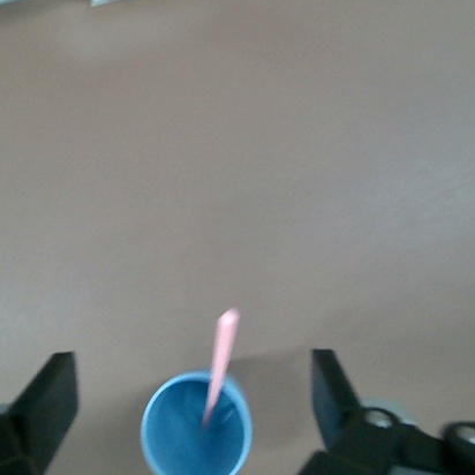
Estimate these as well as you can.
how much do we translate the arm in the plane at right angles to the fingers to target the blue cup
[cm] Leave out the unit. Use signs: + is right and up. [-2.4, -15.9]
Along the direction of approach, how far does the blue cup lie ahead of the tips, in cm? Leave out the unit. 17.5
